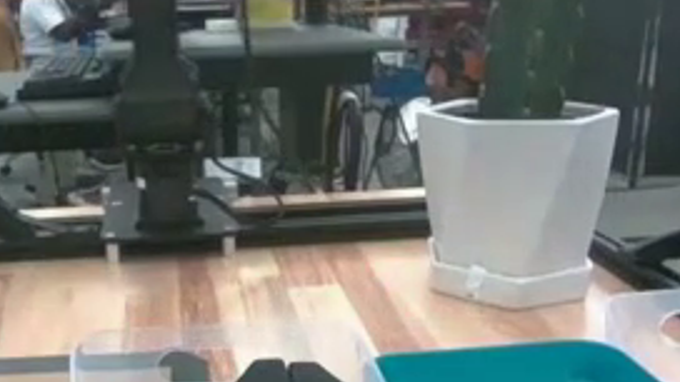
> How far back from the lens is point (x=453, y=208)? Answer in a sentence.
The camera is separated from point (x=453, y=208) by 64.7 cm.
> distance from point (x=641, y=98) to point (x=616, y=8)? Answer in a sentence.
Point (x=641, y=98) and point (x=616, y=8) are 40.0 cm apart.
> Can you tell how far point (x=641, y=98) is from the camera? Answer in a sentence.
Looking through the camera, point (x=641, y=98) is about 375.3 cm away.
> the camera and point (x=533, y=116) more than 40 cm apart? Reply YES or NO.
YES.
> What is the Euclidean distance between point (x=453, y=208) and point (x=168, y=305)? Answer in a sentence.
The 3D distance between point (x=453, y=208) and point (x=168, y=305) comes to 23.2 cm.
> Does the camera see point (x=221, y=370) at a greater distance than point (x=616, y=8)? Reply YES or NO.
NO.
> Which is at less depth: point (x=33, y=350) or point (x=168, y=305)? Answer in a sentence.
In the depth comparison of point (x=33, y=350) and point (x=168, y=305), the closer one is point (x=33, y=350).
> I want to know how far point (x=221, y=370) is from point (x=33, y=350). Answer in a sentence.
The distance of point (x=221, y=370) from point (x=33, y=350) is about 14.2 cm.
